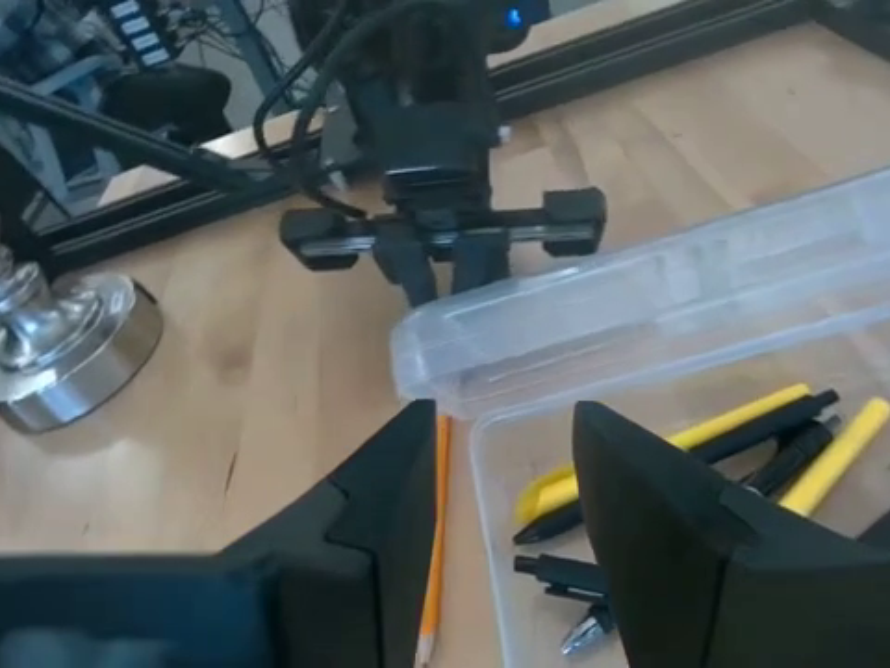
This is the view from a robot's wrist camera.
Query: teleop check: sideways distance from claw to the box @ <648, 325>?
Result: Right by 3.5 cm.
Query: From the gripper's perspective, how far above or below its aim is the yellow pen @ <553, 490>?
Result: Down by 10.0 cm.
Query: How far should the end effector advance along its axis to be level with the box?
Result: 4.1 cm.
Query: Is it a move to the right to line the TCP up with the yellow pen @ <553, 490>?
Result: Yes.
Query: How much more must the gripper move forward for its fingers to be level with the yellow pen @ <553, 490>?
Result: 12.6 cm.
